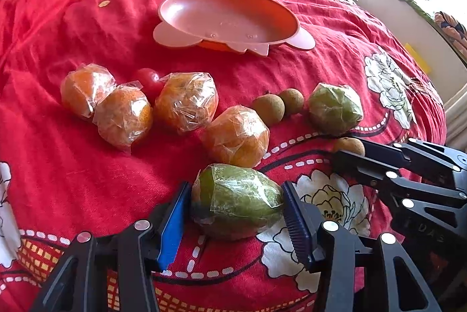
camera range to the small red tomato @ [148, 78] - 13.4 centimetres
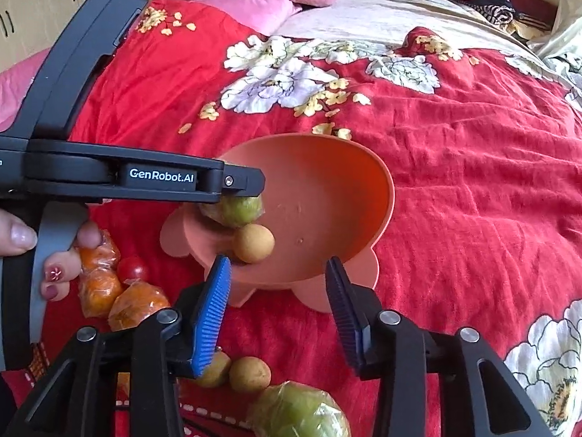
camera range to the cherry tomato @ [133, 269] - 18.0 centimetres
